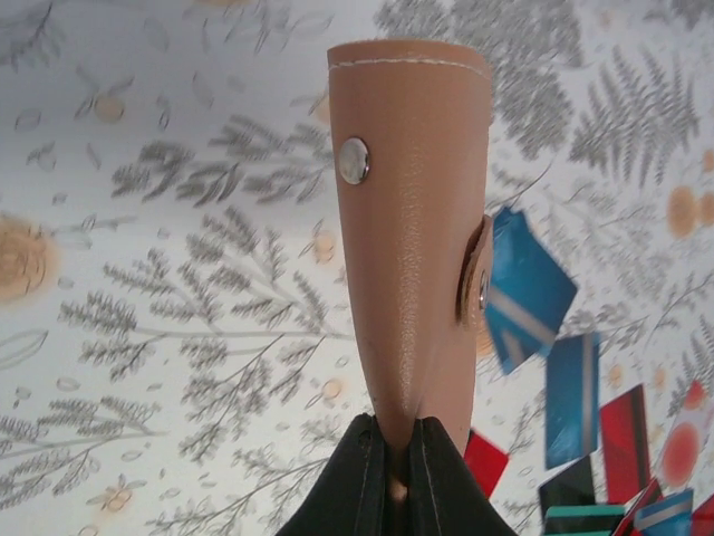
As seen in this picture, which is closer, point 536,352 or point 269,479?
point 269,479

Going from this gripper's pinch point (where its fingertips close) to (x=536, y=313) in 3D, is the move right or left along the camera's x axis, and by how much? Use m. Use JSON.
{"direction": "right", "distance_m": 0.101}

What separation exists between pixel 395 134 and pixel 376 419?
1.94 inches

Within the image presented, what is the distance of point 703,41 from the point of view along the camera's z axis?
35.7 cm

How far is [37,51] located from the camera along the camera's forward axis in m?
0.172

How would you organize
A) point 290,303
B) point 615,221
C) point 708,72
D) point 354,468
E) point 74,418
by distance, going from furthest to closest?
point 708,72 → point 615,221 → point 290,303 → point 74,418 → point 354,468

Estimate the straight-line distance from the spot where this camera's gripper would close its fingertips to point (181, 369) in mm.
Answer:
131

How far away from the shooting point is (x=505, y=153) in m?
0.272

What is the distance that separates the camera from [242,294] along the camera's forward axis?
8.24 inches

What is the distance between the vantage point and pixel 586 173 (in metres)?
0.304

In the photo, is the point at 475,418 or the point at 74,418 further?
the point at 475,418

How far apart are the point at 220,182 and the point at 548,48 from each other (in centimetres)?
21.2

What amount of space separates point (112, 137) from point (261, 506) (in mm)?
166

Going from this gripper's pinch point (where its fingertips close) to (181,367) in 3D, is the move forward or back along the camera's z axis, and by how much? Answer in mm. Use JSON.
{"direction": "forward", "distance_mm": 105}

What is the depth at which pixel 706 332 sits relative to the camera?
1.269 ft

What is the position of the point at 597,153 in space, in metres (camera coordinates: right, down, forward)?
(0.159, -0.076, 0.308)

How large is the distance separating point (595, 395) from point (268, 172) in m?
0.265

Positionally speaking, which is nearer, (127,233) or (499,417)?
(127,233)

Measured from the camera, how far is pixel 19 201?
17.2cm

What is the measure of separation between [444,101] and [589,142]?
278mm

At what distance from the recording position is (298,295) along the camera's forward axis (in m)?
0.221

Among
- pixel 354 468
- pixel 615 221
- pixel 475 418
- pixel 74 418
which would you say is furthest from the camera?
pixel 615 221

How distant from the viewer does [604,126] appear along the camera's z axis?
310 mm

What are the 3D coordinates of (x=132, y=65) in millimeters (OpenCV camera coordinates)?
(-84, -76, 185)

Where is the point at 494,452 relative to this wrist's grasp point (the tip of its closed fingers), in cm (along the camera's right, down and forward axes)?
(7.4, 7.6, 18.7)

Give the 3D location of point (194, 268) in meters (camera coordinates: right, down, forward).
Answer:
(-0.065, 0.000, 0.200)

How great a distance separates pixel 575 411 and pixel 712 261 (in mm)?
196
